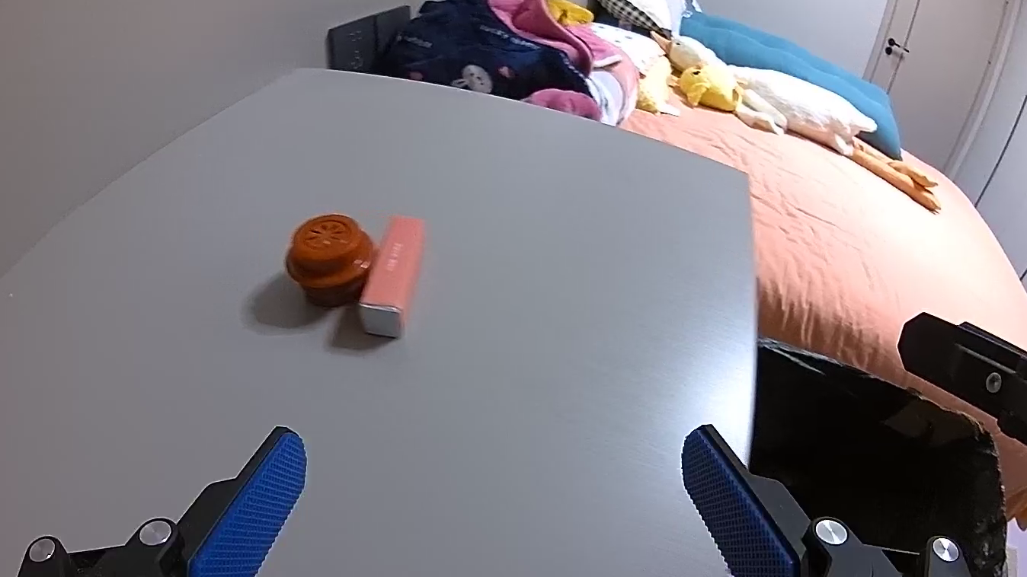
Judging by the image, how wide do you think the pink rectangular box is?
23 mm

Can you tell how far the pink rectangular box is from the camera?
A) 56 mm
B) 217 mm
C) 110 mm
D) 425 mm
B

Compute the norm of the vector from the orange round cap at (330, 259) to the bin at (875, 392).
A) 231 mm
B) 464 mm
B

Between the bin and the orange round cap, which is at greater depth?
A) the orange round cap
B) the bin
B

